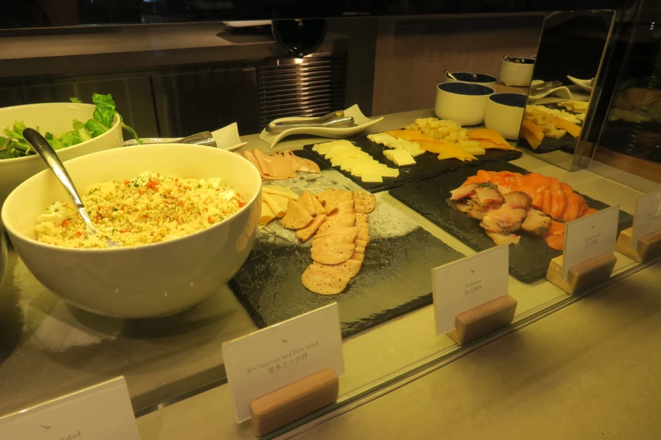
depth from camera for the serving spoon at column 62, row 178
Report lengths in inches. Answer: Around 23.4 in.
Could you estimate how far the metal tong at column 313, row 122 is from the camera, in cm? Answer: I'd estimate 109.7 cm.
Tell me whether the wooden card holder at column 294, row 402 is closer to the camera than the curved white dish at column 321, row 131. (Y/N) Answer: Y
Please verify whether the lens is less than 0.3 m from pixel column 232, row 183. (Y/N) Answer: N
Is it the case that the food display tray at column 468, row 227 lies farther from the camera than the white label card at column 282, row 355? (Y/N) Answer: Y
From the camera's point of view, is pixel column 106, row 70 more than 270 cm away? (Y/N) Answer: N
